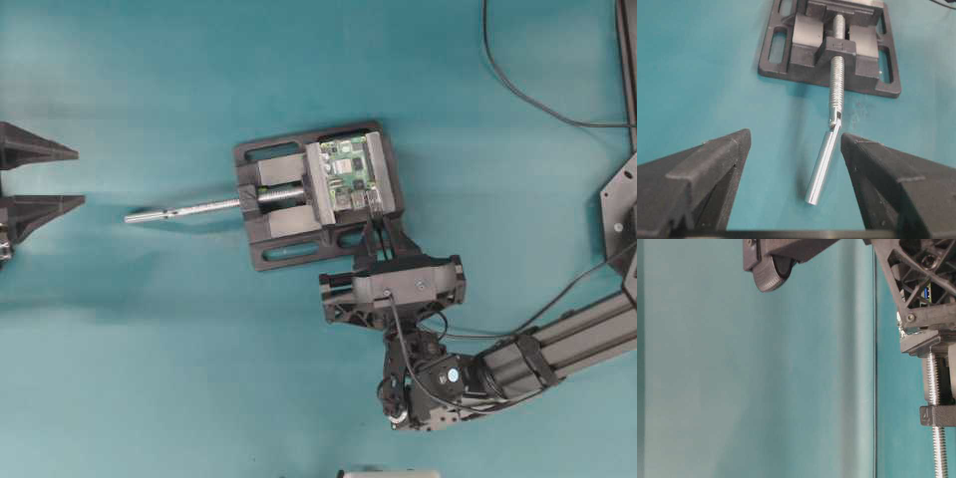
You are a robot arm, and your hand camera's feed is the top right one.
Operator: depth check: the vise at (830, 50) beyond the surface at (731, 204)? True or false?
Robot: True.
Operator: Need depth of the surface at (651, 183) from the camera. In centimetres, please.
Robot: Approximately 8.9 centimetres.
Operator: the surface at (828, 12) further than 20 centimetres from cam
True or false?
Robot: True.
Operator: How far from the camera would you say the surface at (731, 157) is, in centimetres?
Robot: Approximately 12.8 centimetres.
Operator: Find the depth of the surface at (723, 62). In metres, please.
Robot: Approximately 0.334 metres.
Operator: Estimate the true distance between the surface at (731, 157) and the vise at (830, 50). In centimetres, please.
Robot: Approximately 20.0 centimetres.
